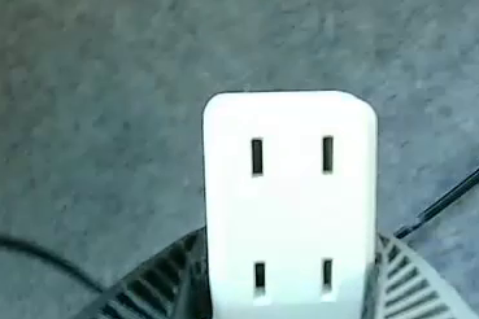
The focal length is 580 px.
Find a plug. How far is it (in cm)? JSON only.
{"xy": [288, 156], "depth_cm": 10.5}
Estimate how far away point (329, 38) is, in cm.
26.5
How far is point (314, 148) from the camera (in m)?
0.105
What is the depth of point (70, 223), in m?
0.321
